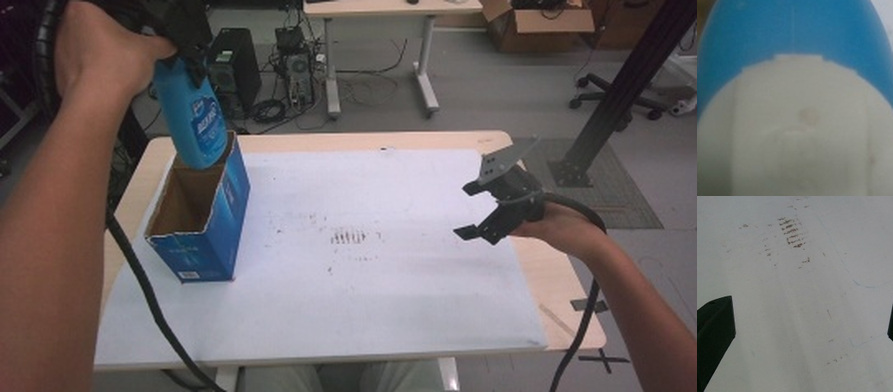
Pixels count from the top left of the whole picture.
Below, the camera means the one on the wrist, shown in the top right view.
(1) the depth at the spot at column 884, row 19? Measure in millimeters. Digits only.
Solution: 478
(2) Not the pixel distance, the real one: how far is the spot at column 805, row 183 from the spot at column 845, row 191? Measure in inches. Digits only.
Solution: 0.3
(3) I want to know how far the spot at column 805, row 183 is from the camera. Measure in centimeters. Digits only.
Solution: 6.1
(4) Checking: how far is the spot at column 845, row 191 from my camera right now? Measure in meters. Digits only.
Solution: 0.061
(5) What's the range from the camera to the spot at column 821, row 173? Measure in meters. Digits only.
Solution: 0.061
